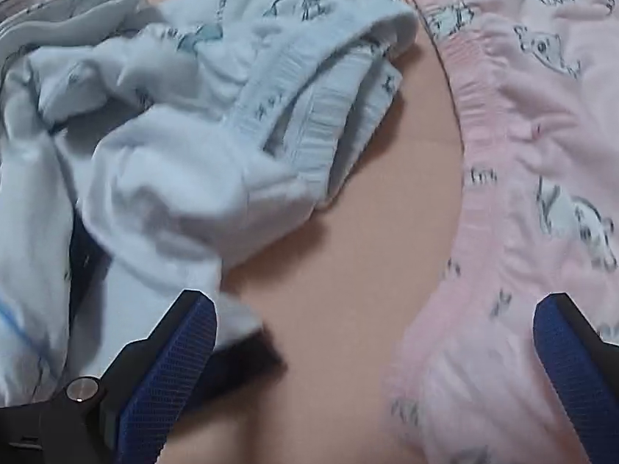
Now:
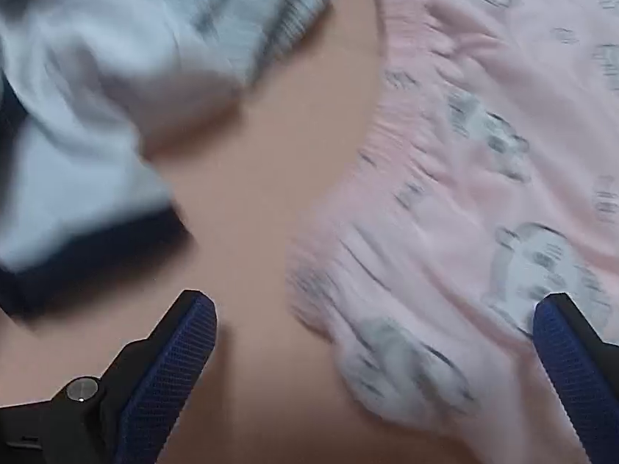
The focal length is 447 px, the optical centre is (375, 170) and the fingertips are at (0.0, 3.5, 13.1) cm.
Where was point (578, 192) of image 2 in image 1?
out of view
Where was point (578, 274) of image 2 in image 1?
out of view
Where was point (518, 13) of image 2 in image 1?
[591, 76]
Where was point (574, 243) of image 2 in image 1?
out of view
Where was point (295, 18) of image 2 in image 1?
[367, 122]
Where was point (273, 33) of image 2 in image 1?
[346, 142]
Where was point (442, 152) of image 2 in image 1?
[531, 251]
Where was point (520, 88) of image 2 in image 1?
[603, 167]
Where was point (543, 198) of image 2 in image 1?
out of view
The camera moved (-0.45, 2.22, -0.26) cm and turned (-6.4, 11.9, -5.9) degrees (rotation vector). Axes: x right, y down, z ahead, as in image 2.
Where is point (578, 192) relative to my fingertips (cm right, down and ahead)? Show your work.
Same point in image 1: out of view, so can't triangulate
Depth ~ 16.3 cm
Right of the camera ~ 8.0 cm
Down from the camera ~ 0.9 cm
From the fingertips = (right, down, depth) - fingertips = (8.0, 0.9, 16.3) - (0.0, 3.5, 13.1) = (8.0, -2.6, 3.2) cm
Would closing now pinch that exact spot? no
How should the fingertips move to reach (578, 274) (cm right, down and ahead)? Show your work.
Same point in image 1: out of view, so can't triangulate
Depth ~ 14.9 cm
Right of the camera ~ 7.5 cm
Down from the camera ~ 3.8 cm
From the fingertips = (right, down, depth) - fingertips = (7.5, 3.8, 14.9) - (0.0, 3.5, 13.1) = (7.5, 0.3, 1.8) cm
Would closing now pinch that exact spot? no
